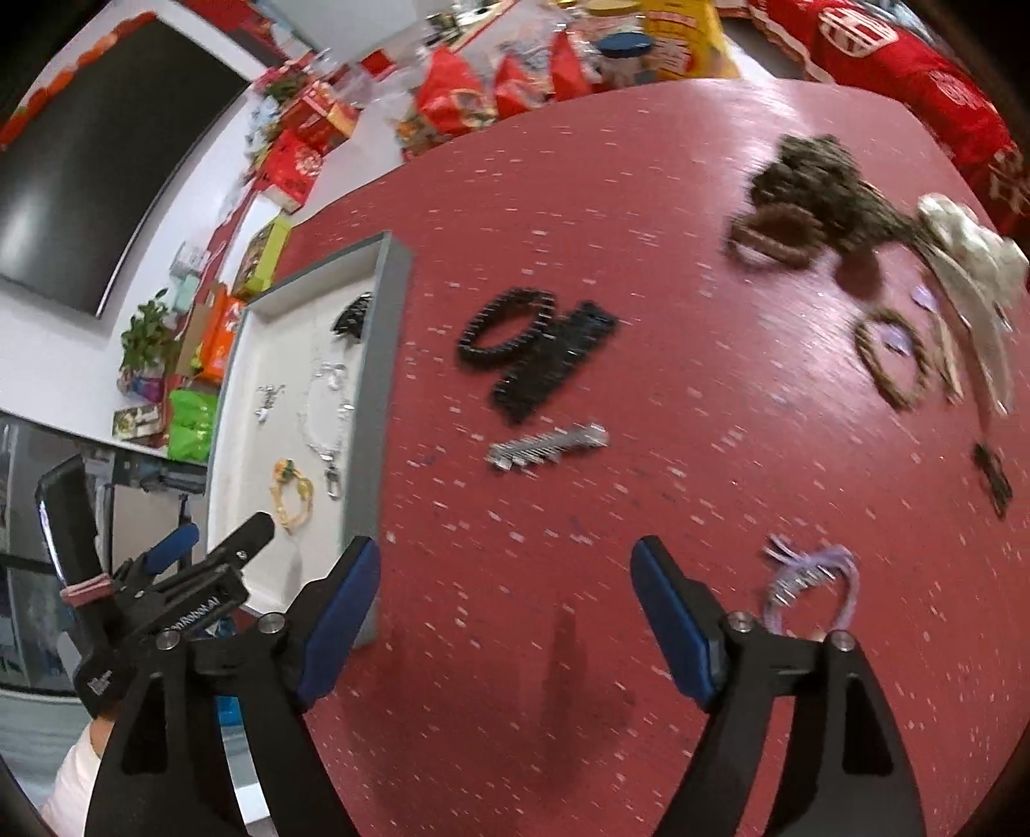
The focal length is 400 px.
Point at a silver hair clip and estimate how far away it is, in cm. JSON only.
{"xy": [548, 445], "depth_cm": 20.1}
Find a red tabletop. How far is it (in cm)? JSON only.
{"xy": [644, 192], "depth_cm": 21.7}
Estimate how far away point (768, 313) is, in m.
0.171
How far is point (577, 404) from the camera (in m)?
0.207
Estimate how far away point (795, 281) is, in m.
0.166
